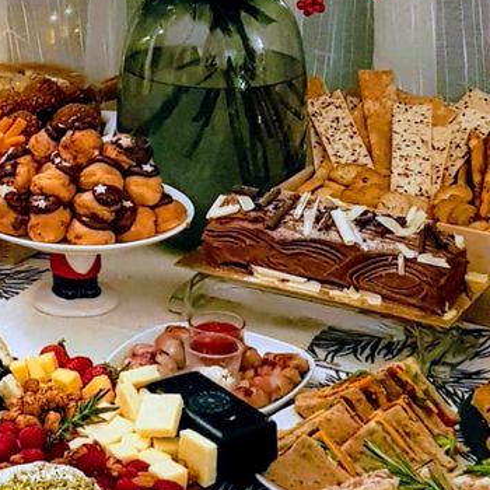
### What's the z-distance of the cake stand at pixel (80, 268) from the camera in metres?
2.72 m from the camera.

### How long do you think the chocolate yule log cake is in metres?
My estimate is 0.29 m.

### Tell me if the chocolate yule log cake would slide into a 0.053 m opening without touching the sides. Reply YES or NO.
NO

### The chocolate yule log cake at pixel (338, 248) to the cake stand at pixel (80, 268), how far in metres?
Just about 0.32 m.

